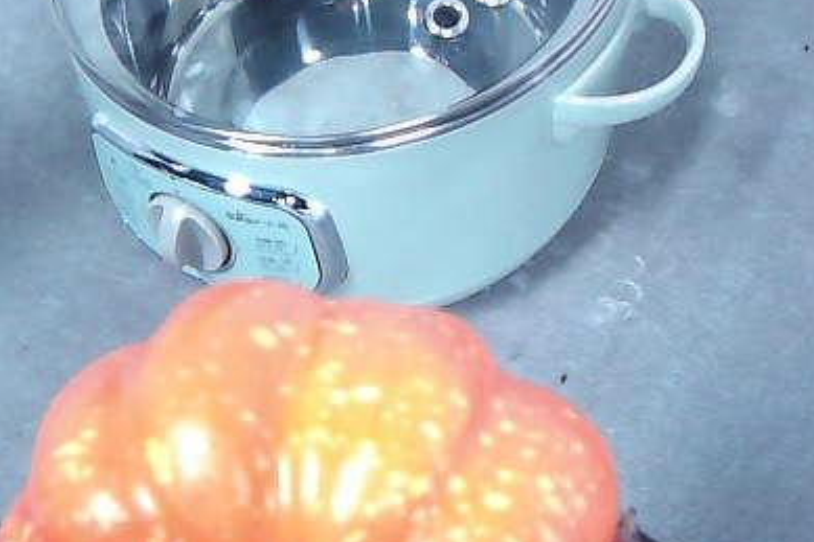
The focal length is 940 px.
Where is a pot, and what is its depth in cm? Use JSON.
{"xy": [348, 68], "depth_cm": 51.2}
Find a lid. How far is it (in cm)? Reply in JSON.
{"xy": [314, 9], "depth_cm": 50.2}
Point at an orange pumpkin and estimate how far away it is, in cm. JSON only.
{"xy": [306, 486], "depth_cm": 9.0}
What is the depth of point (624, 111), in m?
0.354
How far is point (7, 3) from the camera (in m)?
0.599
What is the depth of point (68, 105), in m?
0.551
